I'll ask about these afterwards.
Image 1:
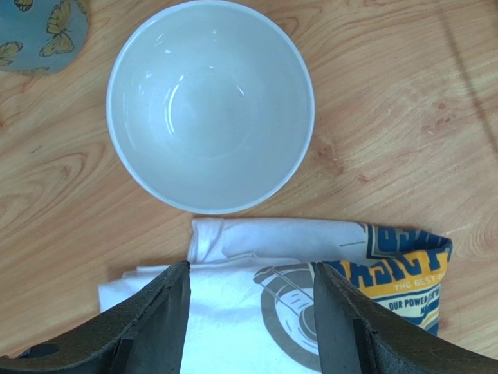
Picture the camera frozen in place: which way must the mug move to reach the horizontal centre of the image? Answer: right
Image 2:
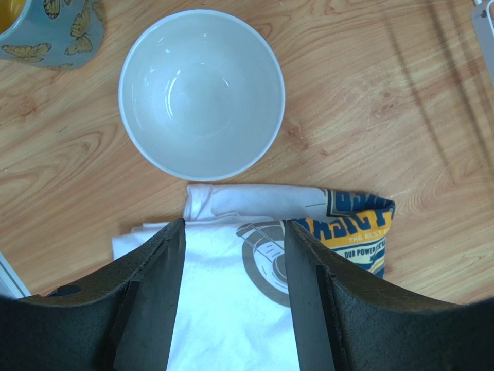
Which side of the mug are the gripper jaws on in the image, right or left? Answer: right
